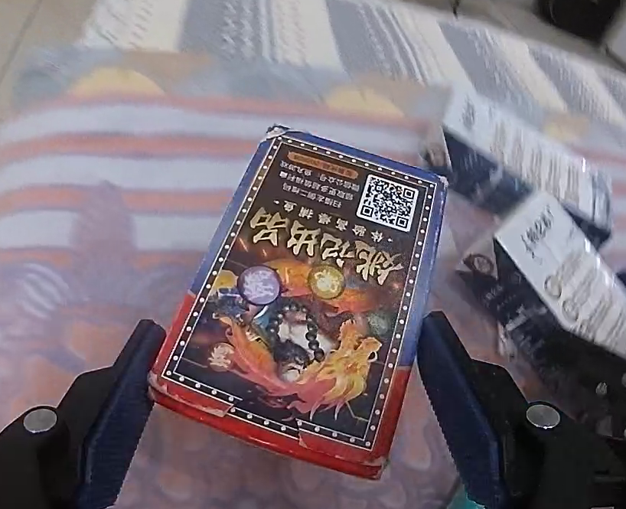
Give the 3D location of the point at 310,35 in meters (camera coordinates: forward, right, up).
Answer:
(0.338, -0.001, 0.168)

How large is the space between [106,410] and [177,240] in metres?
0.13

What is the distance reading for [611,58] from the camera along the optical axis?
5.583ft

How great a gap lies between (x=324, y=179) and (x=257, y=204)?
0.02 m

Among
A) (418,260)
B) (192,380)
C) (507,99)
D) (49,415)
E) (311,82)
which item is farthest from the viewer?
(507,99)

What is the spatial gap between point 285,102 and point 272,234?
0.17 meters

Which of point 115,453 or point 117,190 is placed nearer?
point 115,453

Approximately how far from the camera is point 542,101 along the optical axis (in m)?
0.39

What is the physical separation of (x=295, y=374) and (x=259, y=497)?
7.7 cm

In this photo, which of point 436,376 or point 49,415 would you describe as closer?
point 49,415

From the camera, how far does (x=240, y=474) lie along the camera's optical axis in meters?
0.16

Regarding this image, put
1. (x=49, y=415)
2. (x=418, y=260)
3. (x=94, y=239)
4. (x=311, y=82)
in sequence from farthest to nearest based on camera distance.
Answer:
(x=311, y=82), (x=94, y=239), (x=418, y=260), (x=49, y=415)

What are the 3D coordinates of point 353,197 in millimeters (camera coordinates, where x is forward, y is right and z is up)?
(132, 11, 16)

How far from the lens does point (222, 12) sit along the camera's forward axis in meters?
0.33

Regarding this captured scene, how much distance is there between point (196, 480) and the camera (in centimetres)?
15.2

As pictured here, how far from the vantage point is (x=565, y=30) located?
1681mm

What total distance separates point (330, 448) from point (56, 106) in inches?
9.06

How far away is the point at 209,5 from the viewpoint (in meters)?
0.33

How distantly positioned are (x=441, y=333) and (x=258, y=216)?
0.186 ft

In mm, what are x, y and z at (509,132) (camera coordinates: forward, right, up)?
(267, 122, 73)

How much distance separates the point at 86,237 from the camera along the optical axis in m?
0.19

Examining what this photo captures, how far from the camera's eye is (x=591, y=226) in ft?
0.83

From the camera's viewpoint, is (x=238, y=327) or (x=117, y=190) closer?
(x=238, y=327)
